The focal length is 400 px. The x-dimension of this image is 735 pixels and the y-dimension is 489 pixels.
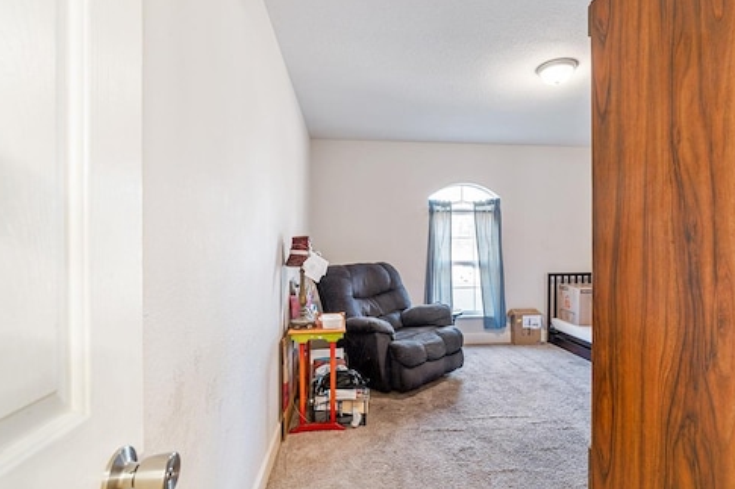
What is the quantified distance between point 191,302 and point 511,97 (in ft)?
10.2

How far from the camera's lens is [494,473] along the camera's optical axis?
2.10m

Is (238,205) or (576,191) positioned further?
(576,191)

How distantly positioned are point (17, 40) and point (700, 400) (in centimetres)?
122

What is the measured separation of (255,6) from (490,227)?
3702 mm

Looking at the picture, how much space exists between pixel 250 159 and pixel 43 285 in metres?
1.47

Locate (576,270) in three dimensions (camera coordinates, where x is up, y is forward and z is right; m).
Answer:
(-0.33, 5.02, 2.71)

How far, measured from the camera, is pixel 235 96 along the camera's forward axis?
61.9 inches

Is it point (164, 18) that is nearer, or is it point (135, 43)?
point (135, 43)

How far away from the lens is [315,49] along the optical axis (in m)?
2.53

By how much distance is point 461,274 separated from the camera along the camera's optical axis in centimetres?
503

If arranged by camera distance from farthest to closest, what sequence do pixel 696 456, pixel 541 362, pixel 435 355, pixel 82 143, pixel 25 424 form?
pixel 541 362, pixel 435 355, pixel 696 456, pixel 82 143, pixel 25 424

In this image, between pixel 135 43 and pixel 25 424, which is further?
pixel 135 43

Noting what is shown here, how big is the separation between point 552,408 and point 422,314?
143 cm

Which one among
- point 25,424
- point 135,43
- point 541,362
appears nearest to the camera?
point 25,424

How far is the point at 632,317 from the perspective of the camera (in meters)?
1.01

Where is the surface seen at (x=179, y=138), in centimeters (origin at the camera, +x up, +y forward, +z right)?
(28, 109, -49)

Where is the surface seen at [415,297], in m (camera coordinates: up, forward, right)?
(-0.64, 4.82, 0.60)

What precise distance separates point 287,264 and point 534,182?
145 inches

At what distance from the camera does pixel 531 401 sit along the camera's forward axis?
305 cm

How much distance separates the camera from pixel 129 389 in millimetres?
563

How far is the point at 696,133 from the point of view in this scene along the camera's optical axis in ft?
2.69

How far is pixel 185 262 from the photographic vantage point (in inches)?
44.1
